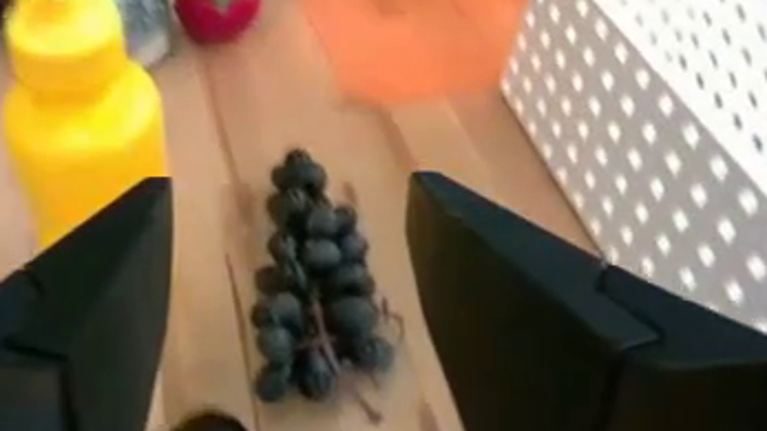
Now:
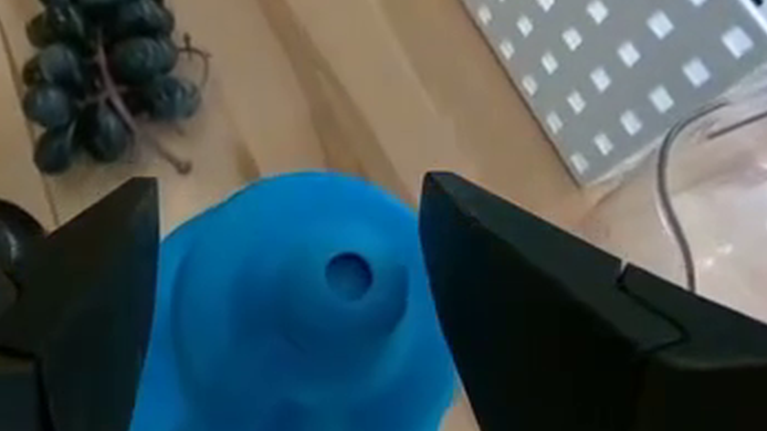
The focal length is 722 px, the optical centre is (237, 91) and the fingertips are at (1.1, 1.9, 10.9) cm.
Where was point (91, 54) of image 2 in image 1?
[309, 304]
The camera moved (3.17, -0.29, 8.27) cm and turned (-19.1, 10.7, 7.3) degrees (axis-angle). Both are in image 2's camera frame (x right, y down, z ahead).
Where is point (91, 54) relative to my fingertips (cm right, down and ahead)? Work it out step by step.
Same point in image 1: (309, 304)
Lens distortion: small
Without the rotation = (309, 304) rotated by (19.1, -10.7, -7.3) degrees = (183, 55)
Parallax in x = 183 - 91 = 92 px
Pixels from centre = 183 - 237 = -54 px
Depth = (focal length · move right - pixels from centre · move ahead) / parallax = (722 · 3.17 - (-54) · 8.27) / 92 = (2288.74 - (-446.58)) / 92 = 2735.32 / 92 = 29.7 cm
Right of the camera = (x - centre x) · depth / focal length = (91 - 237) · 29.7 / 722 = -6.0 cm
Down from the camera = (y - centre y) · depth / focal length = (54 - 91) · 29.7 / 722 = -1.5 cm
From the fingertips = (right, down, depth) - fingertips = (-6.0, -1.5, 29.7) - (1.1, 1.9, 10.9) = (-7.1, -3.4, 18.8) cm
Between the fingers? no
